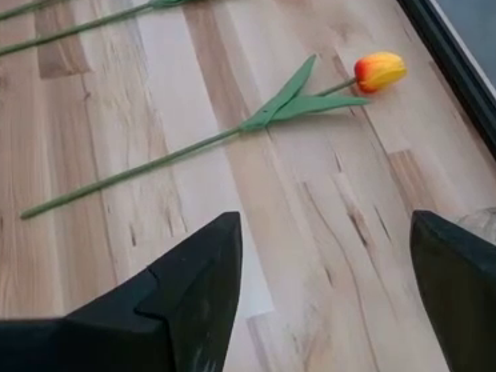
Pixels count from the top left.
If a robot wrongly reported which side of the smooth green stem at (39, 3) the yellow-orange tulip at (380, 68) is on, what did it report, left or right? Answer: Left.
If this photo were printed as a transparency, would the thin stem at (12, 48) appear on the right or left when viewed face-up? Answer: Left.
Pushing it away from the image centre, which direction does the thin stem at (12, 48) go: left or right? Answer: Left.
